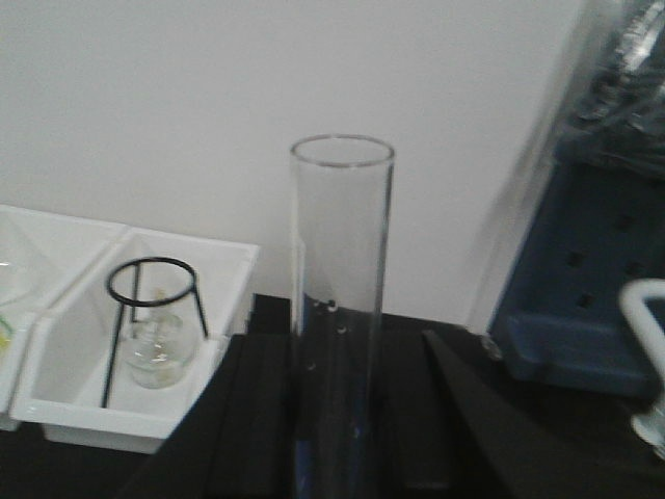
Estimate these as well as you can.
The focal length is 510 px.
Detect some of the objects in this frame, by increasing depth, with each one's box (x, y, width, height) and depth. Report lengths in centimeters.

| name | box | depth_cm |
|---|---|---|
| white plastic tray | [11, 229, 247, 223] | 46.5 |
| clear plastic bag | [557, 0, 108, 179] | 46.9 |
| clear glass bottle | [123, 306, 74, 83] | 50.7 |
| white plastic tray | [0, 205, 128, 225] | 60.5 |
| dark blue plastic bin | [489, 164, 176, 233] | 65.3 |

